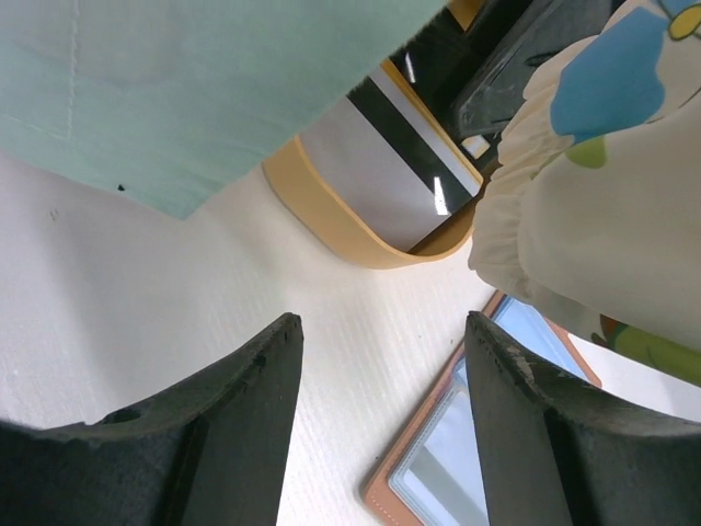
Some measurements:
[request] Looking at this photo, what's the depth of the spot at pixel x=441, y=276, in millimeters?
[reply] As far as I can tell, the spot at pixel x=441, y=276 is 256 millimeters from the camera.
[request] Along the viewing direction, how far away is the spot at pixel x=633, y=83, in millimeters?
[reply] Seen from the camera, the spot at pixel x=633, y=83 lies at a depth of 82 millimeters.
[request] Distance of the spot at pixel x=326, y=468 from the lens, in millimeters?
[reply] The estimated depth of the spot at pixel x=326, y=468 from the camera is 208 millimeters.
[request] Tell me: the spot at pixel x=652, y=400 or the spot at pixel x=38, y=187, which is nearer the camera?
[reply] Of the spot at pixel x=652, y=400 and the spot at pixel x=38, y=187, the lower depth value goes to the spot at pixel x=38, y=187.
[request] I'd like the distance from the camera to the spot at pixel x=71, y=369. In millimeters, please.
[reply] The distance from the camera to the spot at pixel x=71, y=369 comes out to 169 millimeters.
